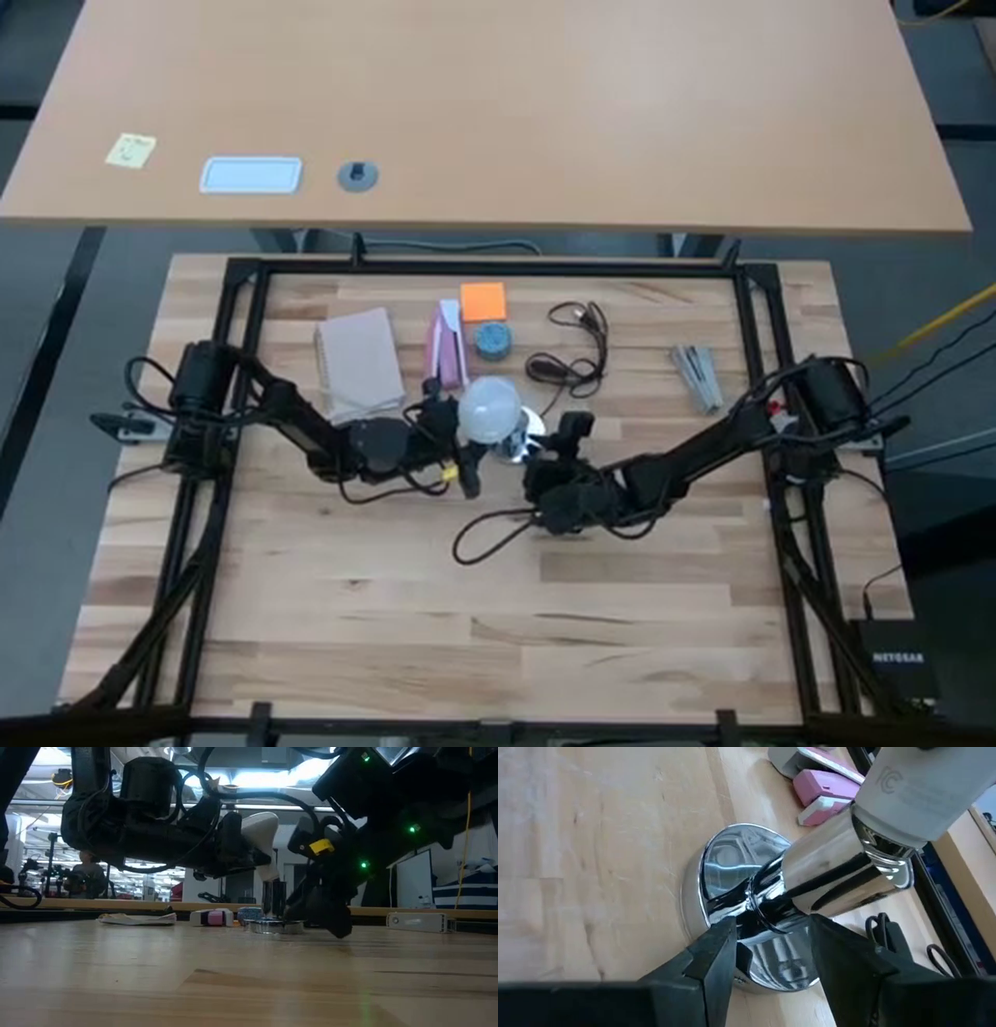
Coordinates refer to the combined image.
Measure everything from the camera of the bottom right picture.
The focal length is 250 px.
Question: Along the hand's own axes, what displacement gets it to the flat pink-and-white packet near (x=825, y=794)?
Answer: right 54 mm, up 56 mm and forward 131 mm

